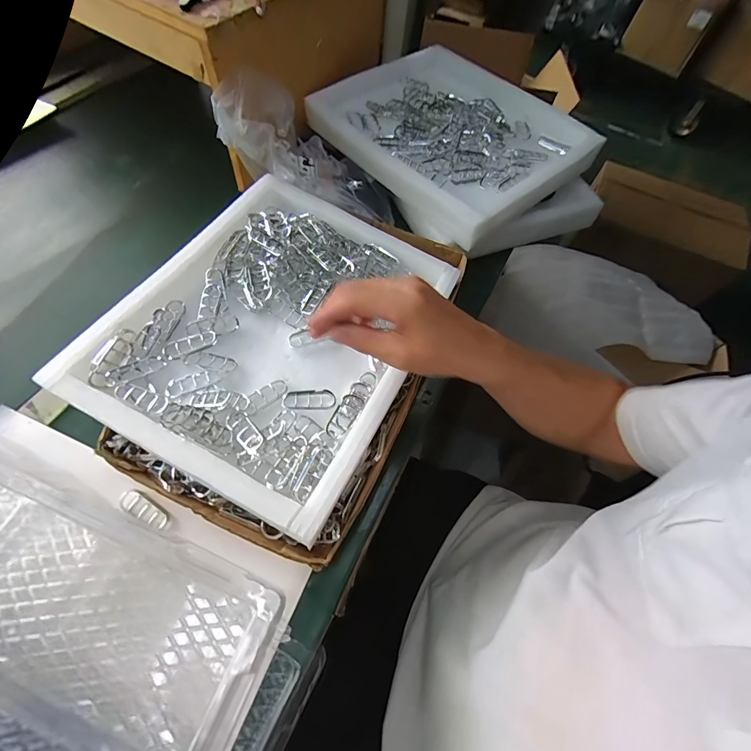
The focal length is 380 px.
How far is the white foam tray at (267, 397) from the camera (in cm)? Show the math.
Opposite edges: (40, 370), (322, 531)
Real span ≈ 34.8 cm
Span in pixels = √((322 − 40)² + (531 − 370)²) = 325 px
Distance = focal length × real span ÷ span in pixels = 380 × 34.8 ÷ 325 = 40.7 cm
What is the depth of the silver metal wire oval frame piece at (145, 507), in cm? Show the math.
Opposite edges: (122, 495), (170, 524)
Real span ≈ 5.4 cm
Span in pixels = √((170 − 122)² + (524 − 495)²) = 56 px
Distance = focal length × real span ÷ span in pixels = 380 × 5.4 ÷ 56 = 36.6 cm
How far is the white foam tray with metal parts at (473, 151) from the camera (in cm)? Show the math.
Opposite edges: (330, 85), (586, 226)
Real span ≈ 44.8 cm
Span in pixels = √((586 − 330)² + (226 − 85)²) = 292 px
Distance = focal length × real span ÷ span in pixels = 380 × 44.8 ÷ 292 = 58.3 cm
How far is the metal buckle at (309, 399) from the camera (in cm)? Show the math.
Opposite edges: (282, 401), (336, 399)
Real span ≈ 5.3 cm
Span in pixels = √((336 − 282)² + (401 − 399)²) = 54 px
Distance = focal length × real span ÷ span in pixels = 380 × 5.3 ÷ 54 = 37.3 cm
